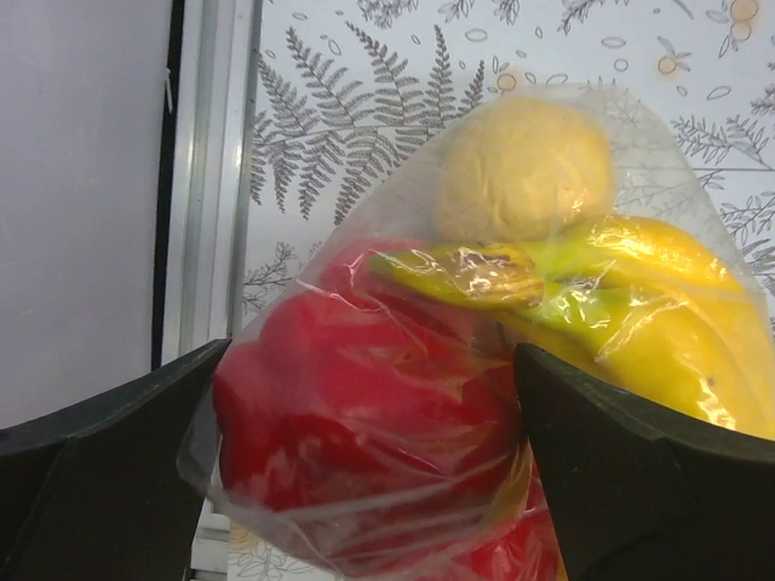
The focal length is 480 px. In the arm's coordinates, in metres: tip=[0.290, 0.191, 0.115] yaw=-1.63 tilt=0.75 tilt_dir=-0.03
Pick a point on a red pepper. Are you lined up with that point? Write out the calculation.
Red pepper: pixel (369, 426)
Going straight down, the gripper lands at: (373, 352)
Error right in the image ≈ 0.001 m
Error up in the image ≈ -0.009 m
Image right, in the arm's axes = (cos(yaw), sin(yaw)) = (cos(-1.63), sin(-1.63)) = (-0.059, -0.998)
Image up, in the arm's axes = (-sin(yaw), cos(yaw)) = (0.998, -0.059)
Move = error right · image right + error up · image up = 0.001 · (-0.059, -0.998) + (-0.009) · (0.998, -0.059) = (-0.009, 0.000) m
New position = tip + move = (0.290, 0.191) + (-0.009, 0.000) = (0.281, 0.191) m
Length of the move = √((-0.009)² + 0.000²) = 0.009 m
Lined up (within 0.02 m)? 0.009 < 0.02, so yes
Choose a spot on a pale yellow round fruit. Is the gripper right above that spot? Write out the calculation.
Pale yellow round fruit: pixel (528, 164)
Going straight down, the gripper lands at: (373, 352)
Error right in the image ≈ 0.058 m
Error up in the image ≈ 0.064 m
Image right, in the arm's axes = (cos(yaw), sin(yaw)) = (cos(-1.63), sin(-1.63)) = (-0.059, -0.998)
Image up, in the arm's axes = (-sin(yaw), cos(yaw)) = (0.998, -0.059)
Move = error right · image right + error up · image up = 0.058 · (-0.059, -0.998) + 0.064 · (0.998, -0.059) = (0.060, -0.062) m
New position = tip + move = (0.290, 0.191) + (0.060, -0.062) = (0.350, 0.129) m
Length of the move = √(0.060² + (-0.062)²) = 0.086 m
Lined up (within 0.02 m)? 0.086 ≥ 0.02, so no
